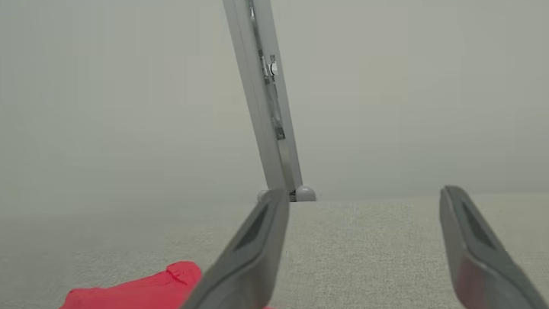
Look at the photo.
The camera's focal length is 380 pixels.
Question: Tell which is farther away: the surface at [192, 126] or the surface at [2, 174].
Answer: surface at [2, 174]

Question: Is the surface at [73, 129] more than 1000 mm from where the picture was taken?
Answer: no

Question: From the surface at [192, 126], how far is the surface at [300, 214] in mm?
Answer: 405

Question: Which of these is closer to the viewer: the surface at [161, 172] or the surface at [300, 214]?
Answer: surface at [300, 214]

